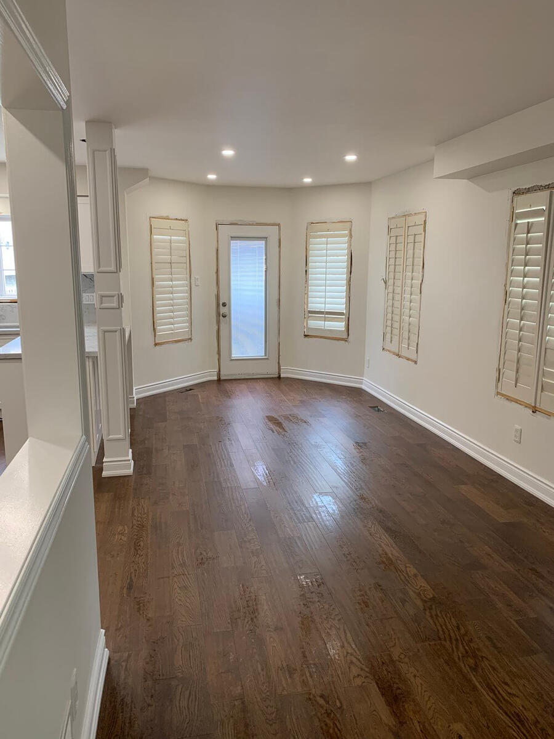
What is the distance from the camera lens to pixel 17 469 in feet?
4.99

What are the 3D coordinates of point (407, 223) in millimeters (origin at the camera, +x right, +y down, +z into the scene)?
(1332, -1495, 5484)

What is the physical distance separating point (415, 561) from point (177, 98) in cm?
290

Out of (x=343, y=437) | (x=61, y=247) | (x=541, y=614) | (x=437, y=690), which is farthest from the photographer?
(x=343, y=437)

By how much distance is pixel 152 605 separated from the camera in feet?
8.15

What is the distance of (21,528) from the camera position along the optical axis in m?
1.20

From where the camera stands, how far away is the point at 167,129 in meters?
3.77

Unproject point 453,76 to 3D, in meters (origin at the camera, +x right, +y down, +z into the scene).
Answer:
(0.88, -1.46, 2.67)

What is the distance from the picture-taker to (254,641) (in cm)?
226

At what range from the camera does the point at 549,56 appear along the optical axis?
2.43 m

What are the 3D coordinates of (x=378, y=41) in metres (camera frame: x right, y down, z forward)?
(0.43, -1.39, 2.27)

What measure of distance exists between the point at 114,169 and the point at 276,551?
105 inches

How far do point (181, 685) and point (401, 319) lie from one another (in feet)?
14.3

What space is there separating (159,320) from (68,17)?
4233mm

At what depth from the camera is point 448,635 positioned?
2.29 metres

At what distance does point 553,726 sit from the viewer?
1.84 meters

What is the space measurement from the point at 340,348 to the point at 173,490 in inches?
145

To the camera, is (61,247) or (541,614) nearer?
(61,247)

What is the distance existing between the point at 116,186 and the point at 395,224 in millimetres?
3205

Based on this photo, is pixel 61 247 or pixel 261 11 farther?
pixel 261 11

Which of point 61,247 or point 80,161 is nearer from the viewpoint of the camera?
point 61,247

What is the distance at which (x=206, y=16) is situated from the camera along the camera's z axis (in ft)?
6.76

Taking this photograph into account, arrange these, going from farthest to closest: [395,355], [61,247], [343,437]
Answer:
[395,355] → [343,437] → [61,247]
